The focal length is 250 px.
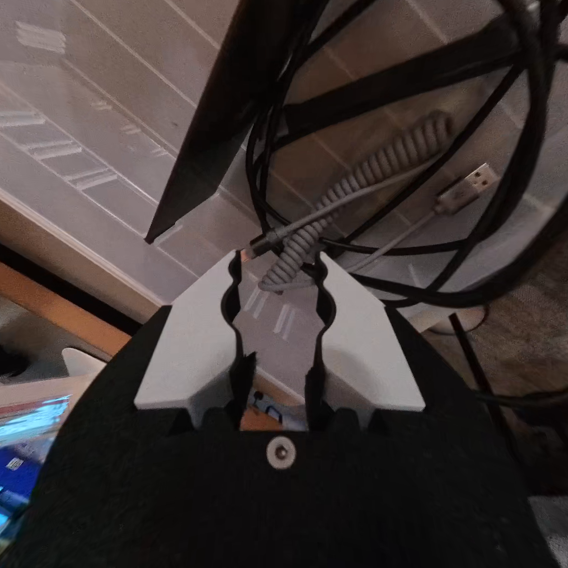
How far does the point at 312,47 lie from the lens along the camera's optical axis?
0.411 ft

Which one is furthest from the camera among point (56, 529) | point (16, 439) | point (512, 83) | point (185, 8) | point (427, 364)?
point (16, 439)

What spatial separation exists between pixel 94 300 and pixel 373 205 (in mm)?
342

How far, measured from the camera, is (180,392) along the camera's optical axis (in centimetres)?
6.4

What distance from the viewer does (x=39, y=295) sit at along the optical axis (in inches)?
11.26

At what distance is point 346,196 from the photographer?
147 mm

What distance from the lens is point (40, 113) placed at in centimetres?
13.7

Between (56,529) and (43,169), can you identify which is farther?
(43,169)

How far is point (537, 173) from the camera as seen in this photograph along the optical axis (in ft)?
0.436

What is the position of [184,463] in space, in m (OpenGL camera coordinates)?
(-0.019, -0.034, -0.048)

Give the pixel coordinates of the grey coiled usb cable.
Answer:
[361,190]

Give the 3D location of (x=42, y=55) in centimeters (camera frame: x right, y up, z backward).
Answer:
(-16.0, 15.2, -15.8)

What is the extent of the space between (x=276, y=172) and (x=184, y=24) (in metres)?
0.093

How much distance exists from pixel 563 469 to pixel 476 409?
2.223 m

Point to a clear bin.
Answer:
(109, 109)

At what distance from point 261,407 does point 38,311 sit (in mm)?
290

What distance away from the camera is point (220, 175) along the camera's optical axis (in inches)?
6.63

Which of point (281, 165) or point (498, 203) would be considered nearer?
point (498, 203)

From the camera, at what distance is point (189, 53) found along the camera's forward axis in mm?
144
